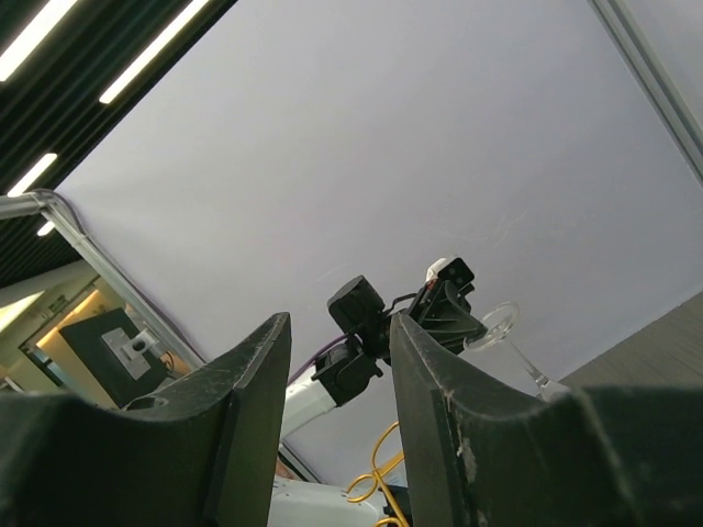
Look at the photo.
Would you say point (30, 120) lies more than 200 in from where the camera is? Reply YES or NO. NO
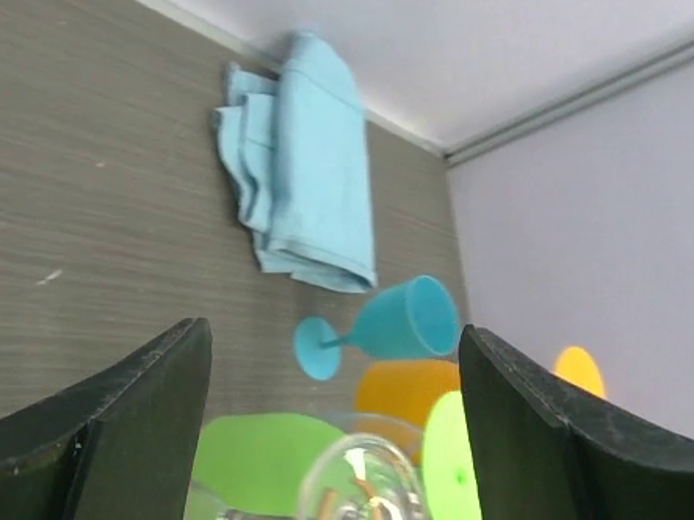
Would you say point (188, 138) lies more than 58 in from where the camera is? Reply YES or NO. NO
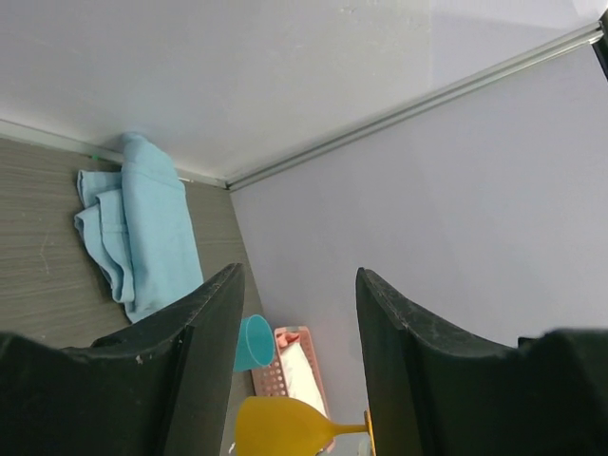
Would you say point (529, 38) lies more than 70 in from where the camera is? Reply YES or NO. NO
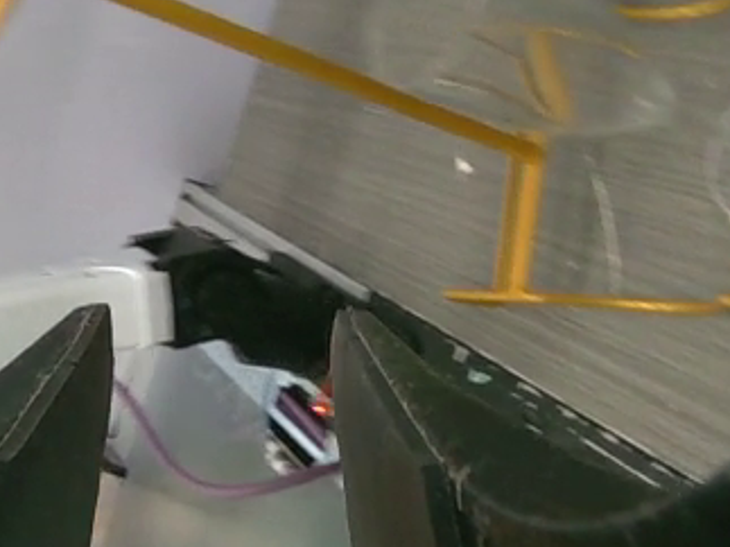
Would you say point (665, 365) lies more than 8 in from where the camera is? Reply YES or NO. YES
